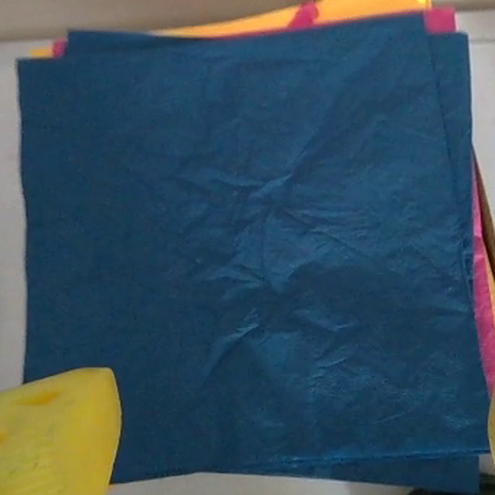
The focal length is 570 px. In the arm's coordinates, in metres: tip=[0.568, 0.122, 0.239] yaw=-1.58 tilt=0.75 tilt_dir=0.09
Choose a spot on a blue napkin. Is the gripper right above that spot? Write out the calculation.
Blue napkin: pixel (250, 205)
Going straight down, the gripper lands at: (335, 374)
Error right in the image ≈ -0.038 m
Error up in the image ≈ 0.074 m
Image right, in the arm's axes = (cos(yaw), sin(yaw)) = (cos(-1.58), sin(-1.58)) = (-0.009, -1.000)
Image up, in the arm's axes = (-sin(yaw), cos(yaw)) = (1.000, -0.009)
Move = error right × image right + error up × image up = -0.038 × (-0.009, -1.000) + 0.074 × (1.000, -0.009) = (0.074, 0.037) m
Goal = tip + move = (0.568, 0.122) + (0.074, 0.037) = (0.642, 0.159) m
Distance to move = √(0.074² + 0.037²) = 0.083 m
Lined up (within 0.02 m)? 0.083 ≥ 0.02, so no
